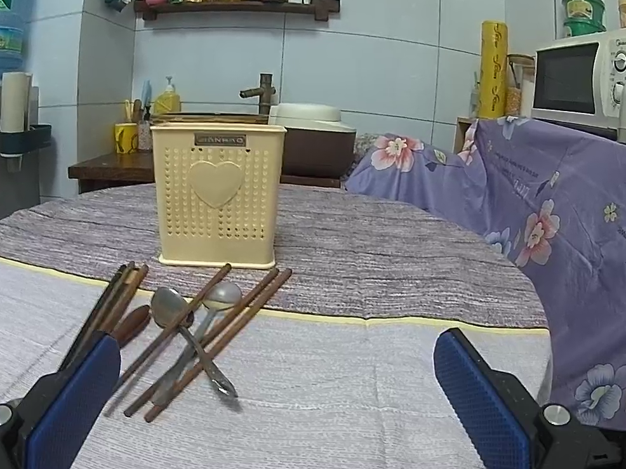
Q: To slip past the microwave at (579,73) without contact, should the gripper travel along the right or left part of the frame?
A: Left.
Q: Someone sees this photo reflected in a mirror. Which half, right or left, should they look at to find the part of the microwave at (579,73)?
A: Left.
